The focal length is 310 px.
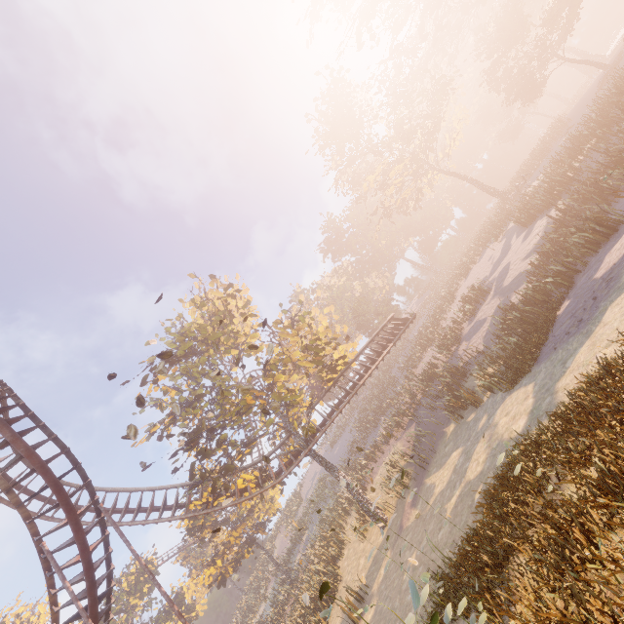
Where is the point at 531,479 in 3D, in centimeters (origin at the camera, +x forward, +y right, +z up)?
(665, 469, -357)

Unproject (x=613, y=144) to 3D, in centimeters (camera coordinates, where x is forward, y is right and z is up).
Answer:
(1766, 1708, 946)

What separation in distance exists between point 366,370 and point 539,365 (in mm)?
14876

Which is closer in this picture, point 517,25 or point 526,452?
point 526,452

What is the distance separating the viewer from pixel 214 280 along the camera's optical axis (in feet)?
75.8

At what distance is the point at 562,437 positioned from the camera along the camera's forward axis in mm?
6547

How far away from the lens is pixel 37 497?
21.4m

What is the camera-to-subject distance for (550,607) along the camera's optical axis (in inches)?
182

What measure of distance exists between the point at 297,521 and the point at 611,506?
180ft

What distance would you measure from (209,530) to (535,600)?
4001 cm

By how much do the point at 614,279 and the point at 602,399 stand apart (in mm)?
5833

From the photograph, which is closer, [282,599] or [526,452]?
[526,452]

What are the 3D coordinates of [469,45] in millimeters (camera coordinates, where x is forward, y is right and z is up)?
(56594, 28562, 48370)

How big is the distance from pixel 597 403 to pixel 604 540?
2854 millimetres

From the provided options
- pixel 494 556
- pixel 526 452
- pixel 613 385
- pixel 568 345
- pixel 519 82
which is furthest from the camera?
pixel 519 82

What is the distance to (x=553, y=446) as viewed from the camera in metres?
7.11

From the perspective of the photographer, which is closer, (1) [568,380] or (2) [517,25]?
(1) [568,380]

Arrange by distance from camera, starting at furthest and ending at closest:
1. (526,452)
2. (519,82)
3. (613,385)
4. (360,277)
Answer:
(360,277) > (519,82) > (526,452) > (613,385)

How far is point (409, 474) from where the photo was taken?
61.9 feet

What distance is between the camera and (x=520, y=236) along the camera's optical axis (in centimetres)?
2562

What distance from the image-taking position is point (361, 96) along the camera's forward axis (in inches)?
1544

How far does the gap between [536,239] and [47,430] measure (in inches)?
1209

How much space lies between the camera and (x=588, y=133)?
21.0m
